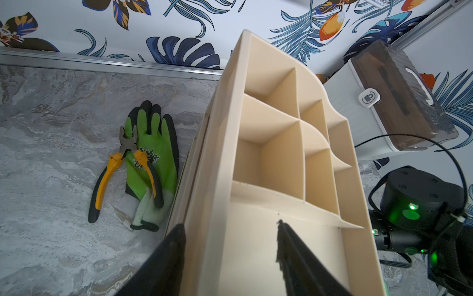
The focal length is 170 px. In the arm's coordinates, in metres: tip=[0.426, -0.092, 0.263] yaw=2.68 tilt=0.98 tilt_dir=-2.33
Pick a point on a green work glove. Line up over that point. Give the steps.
Green work glove: pixel (156, 132)
Where the gripper would land: (179, 227)
Error right in the picture: about -0.069 m
Error up in the picture: about 0.166 m
Picture right, in the arm's axes = (cos(yaw), sin(yaw)) = (cos(2.68), sin(2.68)) = (-0.895, 0.445)
Picture up, in the arm's axes = (-sin(yaw), cos(yaw)) = (-0.445, -0.895)
Move = error right * picture right + error up * picture up = -0.069 * (-0.895, 0.445) + 0.166 * (-0.445, -0.895) = (-0.012, -0.179) m
Goal = tip + move = (0.426, -0.092) + (-0.012, -0.179) = (0.414, -0.271) m
Length of the move = sqrt((-0.012)^2 + (-0.179)^2) = 0.179 m
Lined up before moving (within 0.02 m)? 0.179 >= 0.02, so no
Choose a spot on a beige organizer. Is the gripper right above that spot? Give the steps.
Beige organizer: pixel (271, 123)
Where the gripper would land: (179, 227)
Error right in the picture: about 0.030 m
Error up in the picture: about 0.071 m
Picture right, in the arm's axes = (cos(yaw), sin(yaw)) = (cos(2.68), sin(2.68)) = (-0.895, 0.445)
Picture up, in the arm's axes = (-sin(yaw), cos(yaw)) = (-0.445, -0.895)
Move = error right * picture right + error up * picture up = 0.030 * (-0.895, 0.445) + 0.071 * (-0.445, -0.895) = (-0.058, -0.050) m
Goal = tip + move = (0.426, -0.092) + (-0.058, -0.050) = (0.368, -0.142) m
Length of the move = sqrt((-0.058)^2 + (-0.050)^2) = 0.077 m
Lined up (within 0.02 m)? 0.077 >= 0.02, so no
